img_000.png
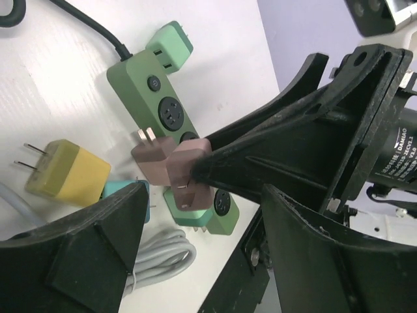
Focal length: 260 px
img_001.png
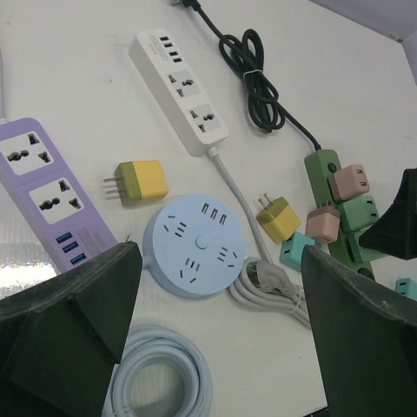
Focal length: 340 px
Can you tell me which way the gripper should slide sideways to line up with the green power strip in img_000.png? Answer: left
